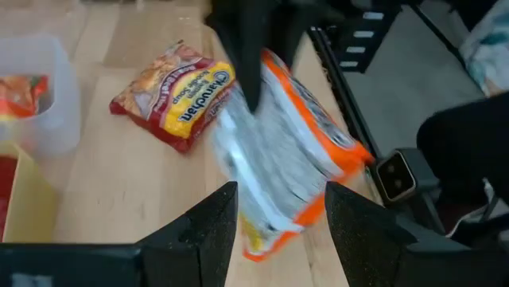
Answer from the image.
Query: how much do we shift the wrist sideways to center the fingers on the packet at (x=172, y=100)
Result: Left by 4.6 inches
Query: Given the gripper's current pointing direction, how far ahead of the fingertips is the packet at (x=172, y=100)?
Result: Around 8.7 inches
